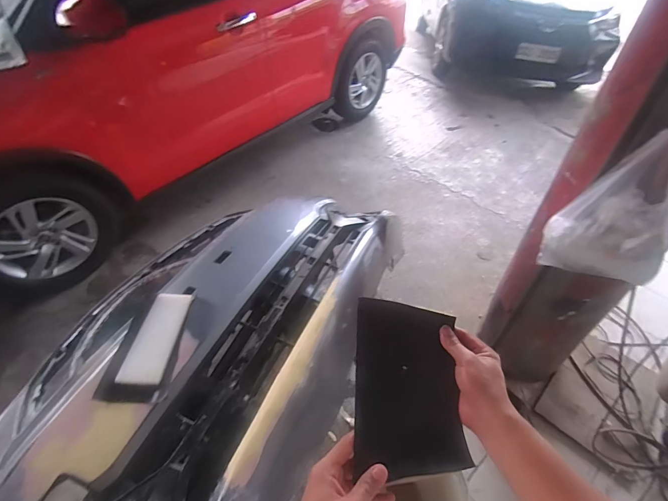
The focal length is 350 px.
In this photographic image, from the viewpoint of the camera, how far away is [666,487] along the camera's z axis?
1.357m

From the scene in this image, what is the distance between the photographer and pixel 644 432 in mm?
1459

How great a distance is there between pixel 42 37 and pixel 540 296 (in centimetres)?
226.6

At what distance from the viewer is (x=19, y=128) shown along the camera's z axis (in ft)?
5.440

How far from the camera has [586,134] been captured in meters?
0.976

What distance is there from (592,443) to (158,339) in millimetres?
1623

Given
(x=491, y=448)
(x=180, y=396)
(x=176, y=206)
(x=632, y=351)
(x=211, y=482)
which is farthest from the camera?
(x=176, y=206)

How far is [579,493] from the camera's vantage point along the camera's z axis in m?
0.352

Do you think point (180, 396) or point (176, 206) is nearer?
point (180, 396)

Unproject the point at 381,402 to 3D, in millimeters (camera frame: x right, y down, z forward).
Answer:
(61, 195, 456)

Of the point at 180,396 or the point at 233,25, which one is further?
the point at 233,25

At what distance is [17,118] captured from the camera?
1.634m

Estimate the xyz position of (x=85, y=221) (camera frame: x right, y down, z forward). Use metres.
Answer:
(-1.399, -0.160, 2.014)

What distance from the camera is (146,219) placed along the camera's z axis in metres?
2.260

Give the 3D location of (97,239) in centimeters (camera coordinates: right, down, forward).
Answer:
(-138.7, -6.5, 209.7)

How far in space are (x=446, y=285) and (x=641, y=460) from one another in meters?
1.060

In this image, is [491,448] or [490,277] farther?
[490,277]

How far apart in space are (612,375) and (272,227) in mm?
1655

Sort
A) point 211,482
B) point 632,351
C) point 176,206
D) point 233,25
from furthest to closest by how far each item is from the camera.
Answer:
1. point 176,206
2. point 233,25
3. point 632,351
4. point 211,482

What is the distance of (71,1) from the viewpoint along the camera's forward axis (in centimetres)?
169.9

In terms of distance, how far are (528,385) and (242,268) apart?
141.2cm

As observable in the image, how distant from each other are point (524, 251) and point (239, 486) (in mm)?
1186

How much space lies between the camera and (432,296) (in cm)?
195.5
